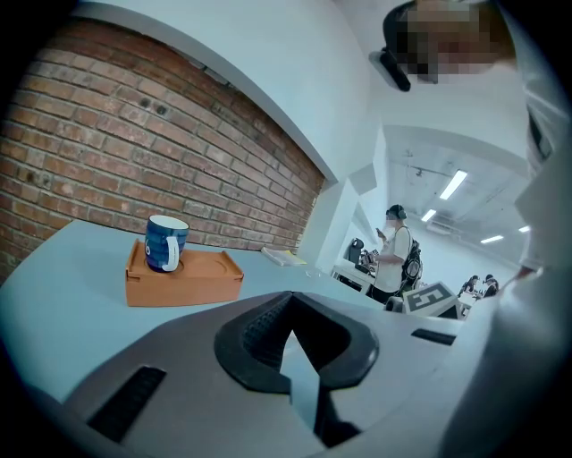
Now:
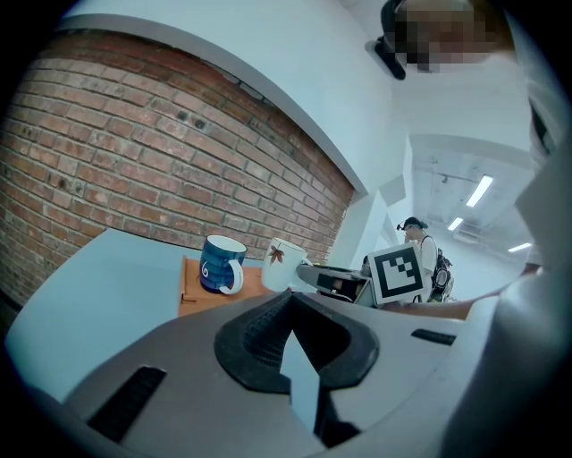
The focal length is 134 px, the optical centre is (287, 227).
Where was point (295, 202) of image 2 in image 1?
[260, 188]
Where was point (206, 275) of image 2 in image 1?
[148, 253]
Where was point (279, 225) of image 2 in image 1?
[243, 212]
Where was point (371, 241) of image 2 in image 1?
[341, 229]
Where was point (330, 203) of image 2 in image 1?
[298, 190]
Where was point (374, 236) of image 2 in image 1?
[344, 223]
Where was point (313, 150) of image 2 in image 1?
[279, 136]
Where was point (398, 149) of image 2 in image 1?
[369, 139]
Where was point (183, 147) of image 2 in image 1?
[144, 133]
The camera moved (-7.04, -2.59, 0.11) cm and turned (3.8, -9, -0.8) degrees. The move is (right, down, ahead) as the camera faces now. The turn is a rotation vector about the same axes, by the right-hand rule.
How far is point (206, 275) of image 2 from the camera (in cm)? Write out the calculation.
In image 1: (148, 253)
Lens distortion: too large to triangulate
Depth ≈ 19.3 cm
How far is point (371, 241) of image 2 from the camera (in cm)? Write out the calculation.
In image 1: (341, 229)
Lens distortion: too large to triangulate
Depth ≈ 102.2 cm
